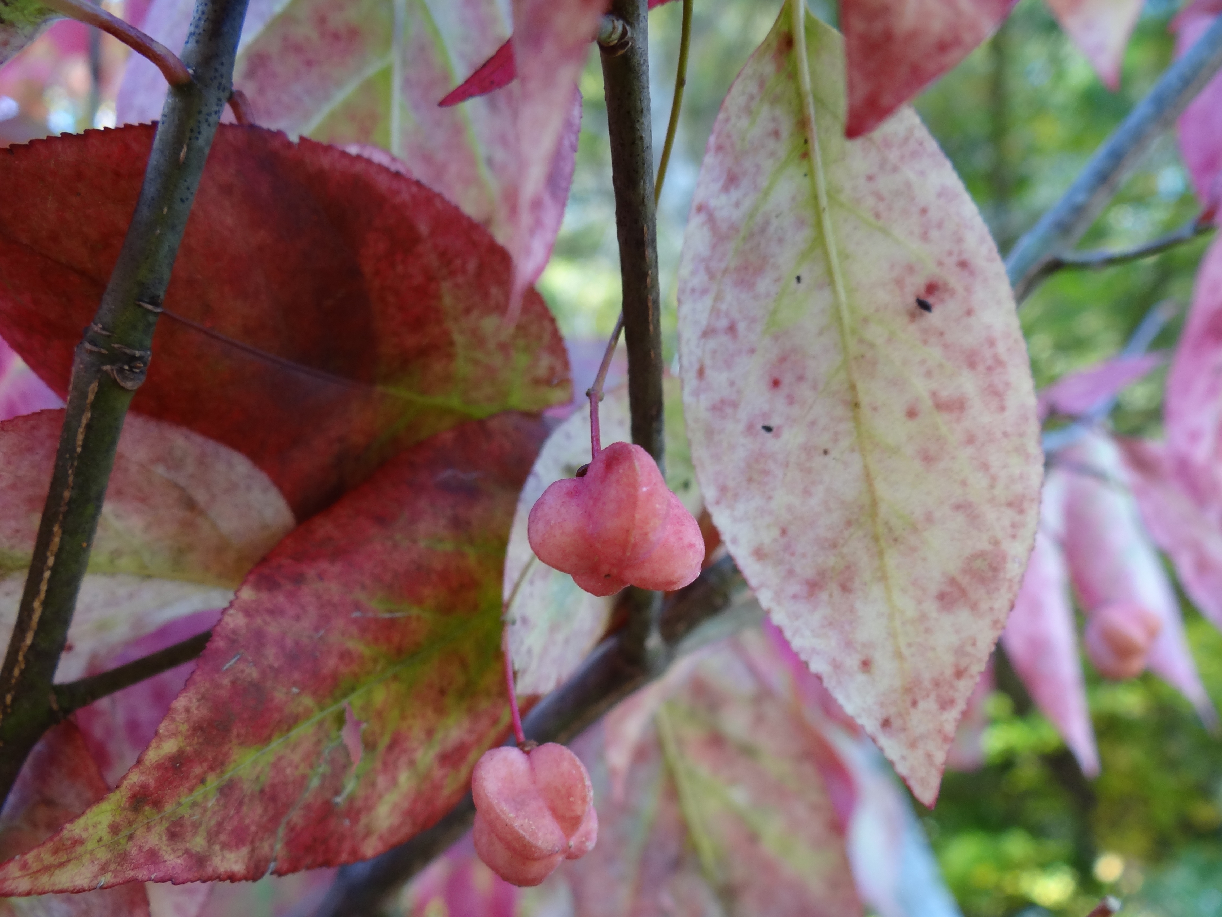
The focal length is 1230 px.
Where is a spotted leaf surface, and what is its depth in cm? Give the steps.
Position in the image: (855, 397)
Endpoints: (782, 12), (935, 795)
Span in the image = sqrt((935 - 782)^2 + (795 - 12)^2) = 798 px
Actual span: about 6.4 cm
Distance from the camera = focal length * actual span / span in the image = 1230 * 6.4 / 798 = 9.9 cm
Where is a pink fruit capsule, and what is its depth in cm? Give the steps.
Position in the image: (617, 526)
Endpoints: (534, 505), (703, 548)
Span in the image = sqrt((703 - 534)^2 + (548 - 505)^2) = 174 px
Actual span: about 1.3 cm
Distance from the camera = focal length * actual span / span in the image = 1230 * 1.3 / 174 = 9.2 cm
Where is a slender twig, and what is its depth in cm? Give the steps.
Position in the image: (127, 674)
Endpoints: (55, 704), (212, 635)
Span in the image = sqrt((212 - 55)^2 + (704 - 635)^2) = 171 px
Actual span: about 1.5 cm
Distance from the camera = focal length * actual span / span in the image = 1230 * 1.5 / 171 = 10.8 cm
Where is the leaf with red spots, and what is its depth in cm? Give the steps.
Position in the image: (554, 592)
Endpoints: (519, 690), (668, 377)
Span in the image = sqrt((668 - 519)^2 + (690 - 377)^2) = 347 px
Actual span: about 3.2 cm
Distance from the camera = focal length * actual span / span in the image = 1230 * 3.2 / 347 = 11.3 cm
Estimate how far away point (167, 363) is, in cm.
10.5
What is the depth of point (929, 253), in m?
0.100
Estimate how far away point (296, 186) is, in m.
0.103
